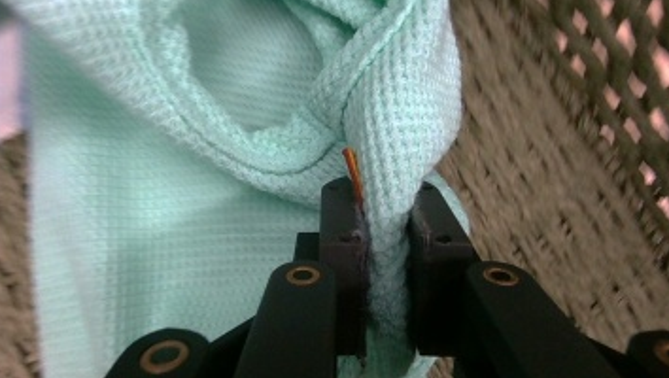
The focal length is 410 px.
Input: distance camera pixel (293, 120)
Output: 0.104m
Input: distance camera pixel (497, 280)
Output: 0.072m
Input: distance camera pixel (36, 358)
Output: 0.121m
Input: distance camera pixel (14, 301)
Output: 0.122m
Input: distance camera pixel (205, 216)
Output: 0.104m
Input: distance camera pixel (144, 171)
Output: 0.102m
